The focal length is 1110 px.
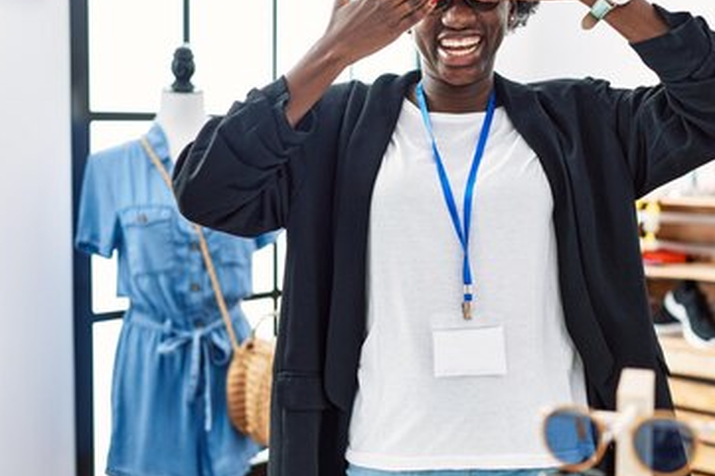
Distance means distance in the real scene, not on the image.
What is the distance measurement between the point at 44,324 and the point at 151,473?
0.49 meters

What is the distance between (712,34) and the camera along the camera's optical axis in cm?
147

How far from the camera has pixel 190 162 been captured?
1533mm

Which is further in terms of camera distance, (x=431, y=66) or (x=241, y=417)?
(x=241, y=417)

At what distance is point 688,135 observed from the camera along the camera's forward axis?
1520 mm

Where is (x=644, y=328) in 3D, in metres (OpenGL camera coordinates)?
(0.41, -0.13, -1.58)

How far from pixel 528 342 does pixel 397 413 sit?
20cm

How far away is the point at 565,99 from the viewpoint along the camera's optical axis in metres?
1.64

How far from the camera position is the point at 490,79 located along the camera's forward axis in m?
1.68

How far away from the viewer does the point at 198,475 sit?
106 inches

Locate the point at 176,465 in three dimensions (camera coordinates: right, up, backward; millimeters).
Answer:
(-427, -537, -2652)

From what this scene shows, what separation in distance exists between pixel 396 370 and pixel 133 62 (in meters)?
1.83

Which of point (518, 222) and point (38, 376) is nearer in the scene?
point (518, 222)

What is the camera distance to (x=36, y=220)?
2.78 m

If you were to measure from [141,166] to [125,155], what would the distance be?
6 cm

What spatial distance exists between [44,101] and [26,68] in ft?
0.31

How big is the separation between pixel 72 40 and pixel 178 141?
41 centimetres

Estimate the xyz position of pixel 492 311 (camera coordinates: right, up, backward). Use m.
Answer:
(0.19, -0.10, -1.52)

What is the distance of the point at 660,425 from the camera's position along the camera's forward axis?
90 centimetres

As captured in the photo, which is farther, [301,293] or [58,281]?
[58,281]

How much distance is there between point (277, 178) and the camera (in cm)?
157
